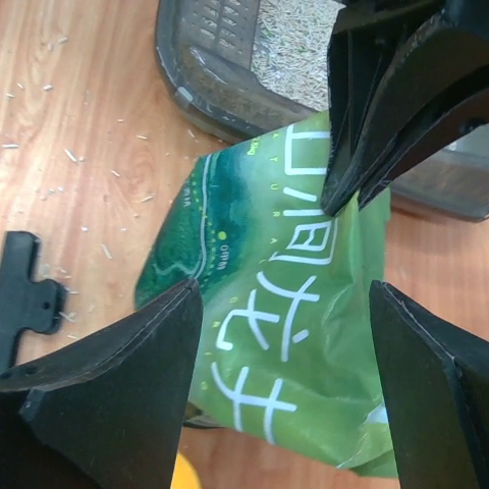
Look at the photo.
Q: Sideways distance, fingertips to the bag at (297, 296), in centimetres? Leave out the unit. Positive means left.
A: -1
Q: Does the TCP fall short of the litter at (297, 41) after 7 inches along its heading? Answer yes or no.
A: yes
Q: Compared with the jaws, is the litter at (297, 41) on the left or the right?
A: right
